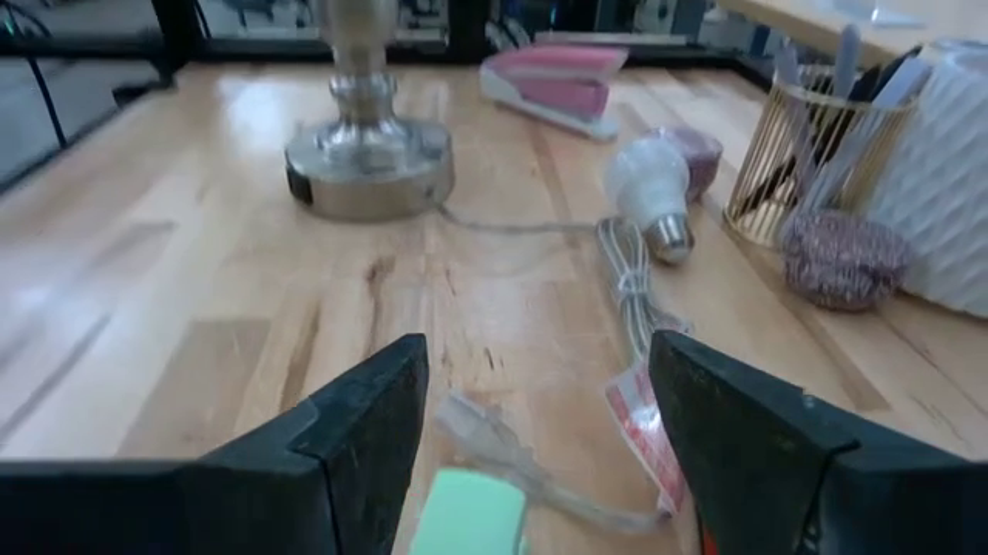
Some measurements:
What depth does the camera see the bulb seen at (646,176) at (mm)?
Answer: 329 mm
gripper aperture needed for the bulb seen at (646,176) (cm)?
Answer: 4.9 cm
